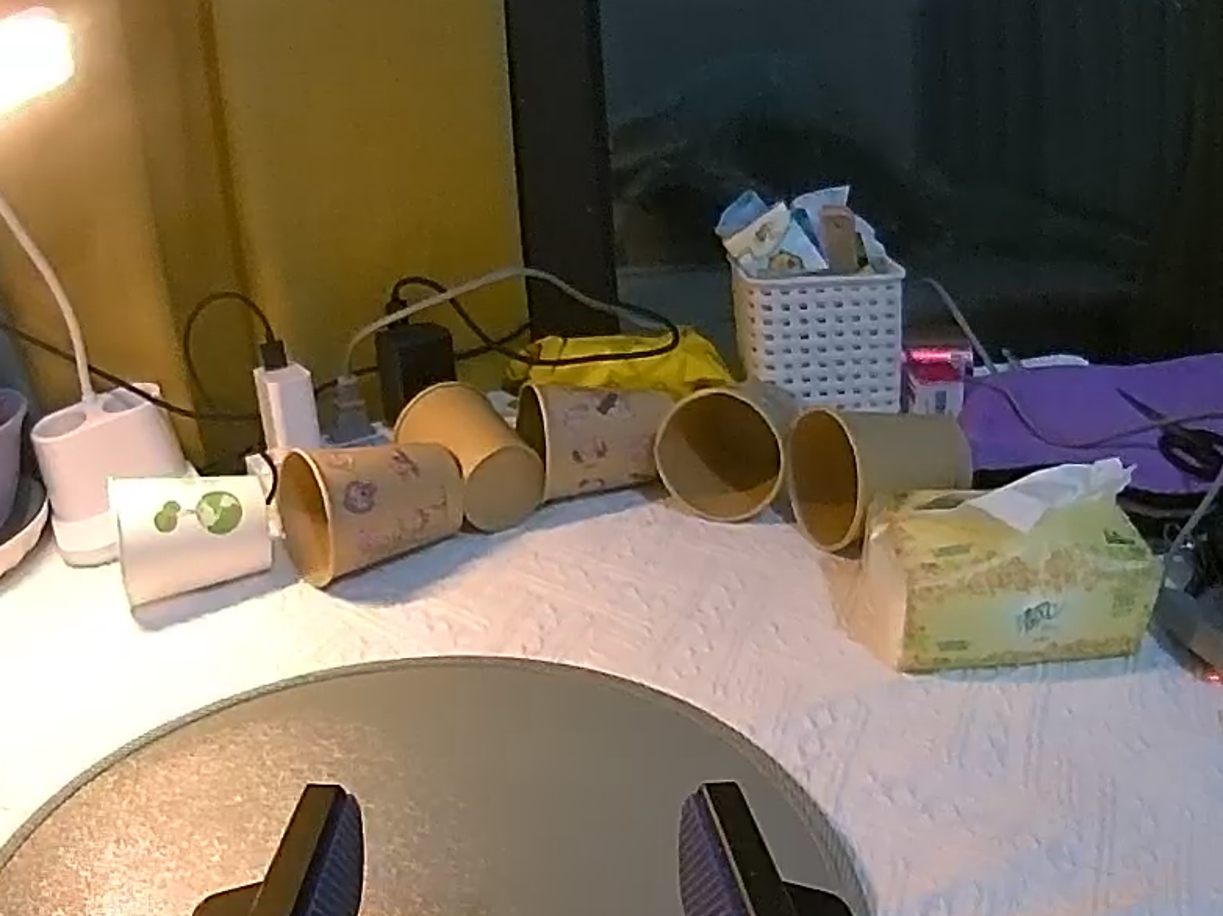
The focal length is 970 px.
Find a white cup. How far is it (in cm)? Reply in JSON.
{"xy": [188, 530], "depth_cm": 47.3}
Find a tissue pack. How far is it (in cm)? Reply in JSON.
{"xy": [1022, 572], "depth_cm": 35.4}
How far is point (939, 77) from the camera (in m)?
0.684
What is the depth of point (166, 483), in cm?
48.3
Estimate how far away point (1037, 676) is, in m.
0.366
